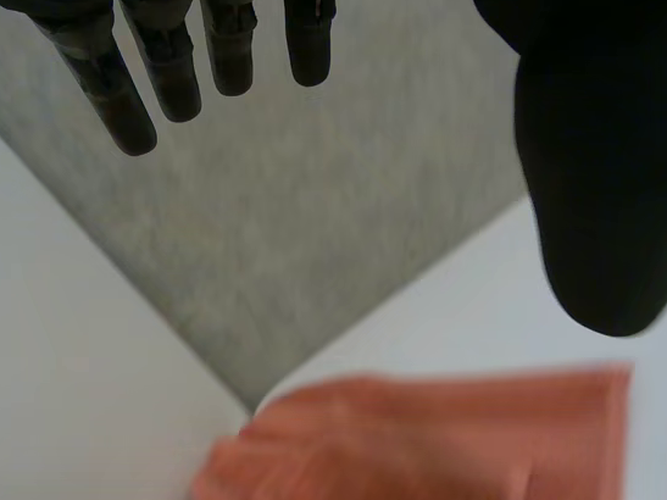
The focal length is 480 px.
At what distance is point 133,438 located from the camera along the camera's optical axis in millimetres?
359

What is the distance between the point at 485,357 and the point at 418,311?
0.471 feet

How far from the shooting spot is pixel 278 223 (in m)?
0.572

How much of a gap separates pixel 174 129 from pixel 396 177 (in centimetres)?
26.2

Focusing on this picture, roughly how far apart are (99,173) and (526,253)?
0.462 metres

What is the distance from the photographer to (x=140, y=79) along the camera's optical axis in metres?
0.517

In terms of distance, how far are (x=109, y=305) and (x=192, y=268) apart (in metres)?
0.118

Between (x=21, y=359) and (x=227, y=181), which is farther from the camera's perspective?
(x=227, y=181)

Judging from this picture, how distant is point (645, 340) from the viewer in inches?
11.31

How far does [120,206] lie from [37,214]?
0.295 ft

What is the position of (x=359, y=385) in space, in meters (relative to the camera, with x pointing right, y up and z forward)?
(0.022, -0.119, 0.417)

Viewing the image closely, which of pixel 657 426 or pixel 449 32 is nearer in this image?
pixel 657 426

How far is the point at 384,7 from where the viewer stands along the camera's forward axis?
544mm

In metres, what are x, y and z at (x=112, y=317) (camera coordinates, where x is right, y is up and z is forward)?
(-0.214, -0.066, 0.457)

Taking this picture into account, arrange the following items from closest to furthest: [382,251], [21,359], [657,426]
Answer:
1. [657,426]
2. [21,359]
3. [382,251]

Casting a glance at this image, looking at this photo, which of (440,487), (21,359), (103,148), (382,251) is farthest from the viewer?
(382,251)

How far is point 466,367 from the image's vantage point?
0.374 metres

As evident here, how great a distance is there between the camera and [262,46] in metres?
0.532

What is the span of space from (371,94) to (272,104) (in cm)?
11.5

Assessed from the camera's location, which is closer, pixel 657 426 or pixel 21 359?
pixel 657 426

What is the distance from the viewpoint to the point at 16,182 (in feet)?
1.582

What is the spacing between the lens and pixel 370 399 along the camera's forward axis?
39.4 centimetres

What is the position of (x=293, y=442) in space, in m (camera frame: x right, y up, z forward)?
(-0.032, -0.152, 0.372)
